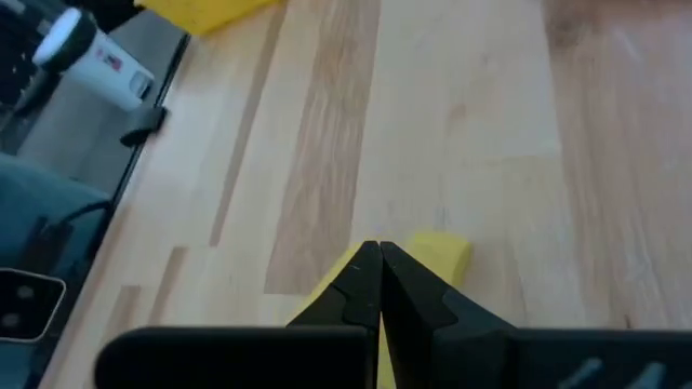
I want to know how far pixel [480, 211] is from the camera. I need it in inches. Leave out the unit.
5.4

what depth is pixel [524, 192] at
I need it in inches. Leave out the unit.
5.2

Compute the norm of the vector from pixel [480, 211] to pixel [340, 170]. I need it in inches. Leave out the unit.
3.0

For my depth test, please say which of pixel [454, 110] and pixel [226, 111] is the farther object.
pixel [226, 111]

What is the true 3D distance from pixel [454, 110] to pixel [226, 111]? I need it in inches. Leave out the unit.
7.2

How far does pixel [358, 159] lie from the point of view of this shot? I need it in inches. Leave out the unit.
7.2

